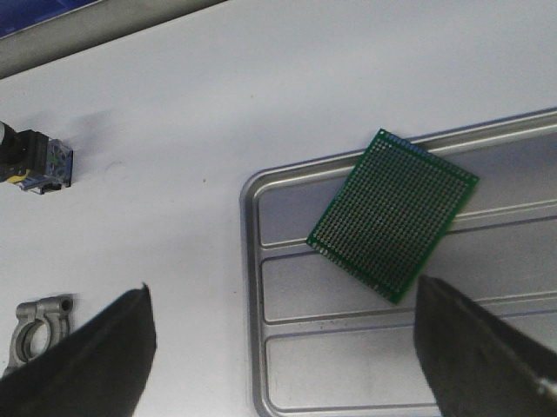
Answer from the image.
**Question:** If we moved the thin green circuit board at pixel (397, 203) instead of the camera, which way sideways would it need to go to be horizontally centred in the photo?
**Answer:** left

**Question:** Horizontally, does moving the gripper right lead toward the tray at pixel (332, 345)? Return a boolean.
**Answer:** True

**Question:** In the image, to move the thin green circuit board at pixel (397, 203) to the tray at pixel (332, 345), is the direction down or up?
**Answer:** down

